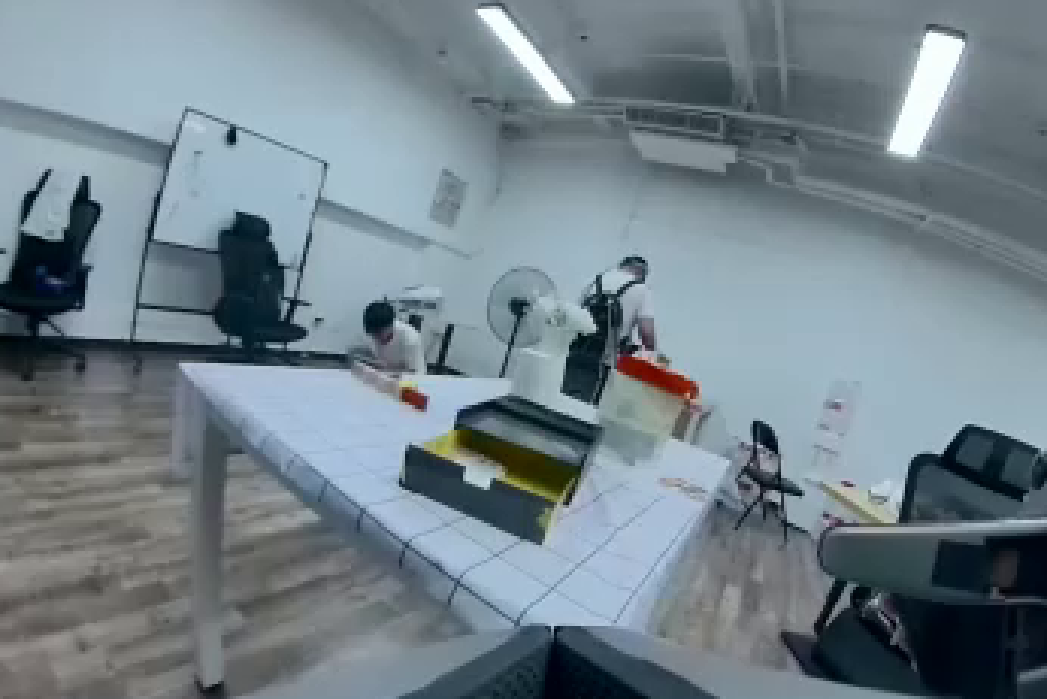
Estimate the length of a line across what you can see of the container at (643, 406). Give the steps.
True span: about 16.7 cm
Opposite edges: (605, 394), (673, 428)
Apparent span = sqrt((673 - 605)^2 + (428 - 394)^2) = 76 px
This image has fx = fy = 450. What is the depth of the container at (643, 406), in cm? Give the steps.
Distance from the camera = focal length * true span / apparent span = 450 * 16.7 / 76 = 98.9 cm
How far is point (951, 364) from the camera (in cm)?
306.2
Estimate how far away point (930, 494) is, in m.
1.244
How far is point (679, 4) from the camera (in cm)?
261.0
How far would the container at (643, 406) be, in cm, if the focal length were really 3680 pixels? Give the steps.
Distance from the camera = focal length * true span / apparent span = 3680 * 16.7 / 76 = 808.6 cm
